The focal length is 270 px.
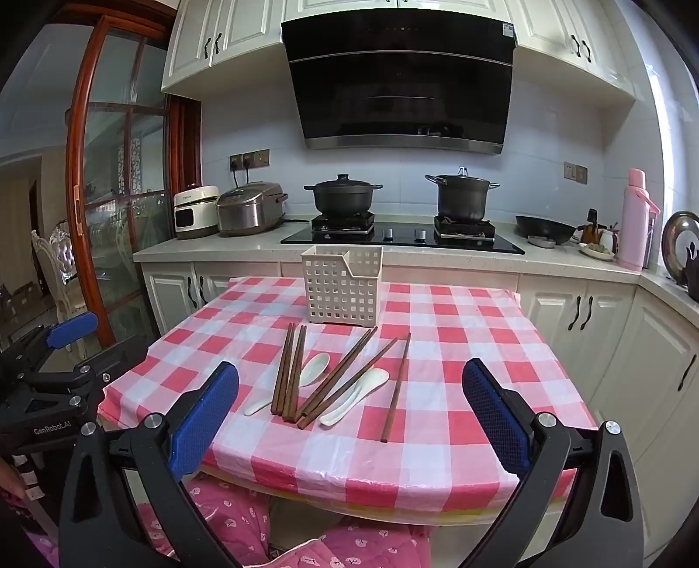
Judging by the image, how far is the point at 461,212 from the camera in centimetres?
87.2

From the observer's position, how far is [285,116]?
3.824 ft

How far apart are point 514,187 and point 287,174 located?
116.5cm

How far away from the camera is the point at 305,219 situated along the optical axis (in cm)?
128.5

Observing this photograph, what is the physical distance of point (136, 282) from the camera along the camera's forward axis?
3.709ft

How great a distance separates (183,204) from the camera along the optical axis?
104.0 centimetres

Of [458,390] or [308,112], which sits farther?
[308,112]

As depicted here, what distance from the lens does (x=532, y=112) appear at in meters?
0.91

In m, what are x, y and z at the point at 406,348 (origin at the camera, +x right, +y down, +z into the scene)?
(0.097, 0.105, 0.459)

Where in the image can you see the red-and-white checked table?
(459,393)

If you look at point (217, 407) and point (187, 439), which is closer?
point (187, 439)

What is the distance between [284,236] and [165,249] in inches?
21.83

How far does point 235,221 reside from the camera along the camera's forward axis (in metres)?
1.01

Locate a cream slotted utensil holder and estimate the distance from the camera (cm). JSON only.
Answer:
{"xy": [342, 286], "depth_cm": 51.3}

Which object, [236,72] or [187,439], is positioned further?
[236,72]

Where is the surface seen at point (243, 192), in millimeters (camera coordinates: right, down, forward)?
(-447, -396, 1002)

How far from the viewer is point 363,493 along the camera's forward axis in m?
0.23

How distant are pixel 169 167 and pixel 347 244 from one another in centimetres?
125.5

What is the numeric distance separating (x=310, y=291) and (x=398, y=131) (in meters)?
0.88
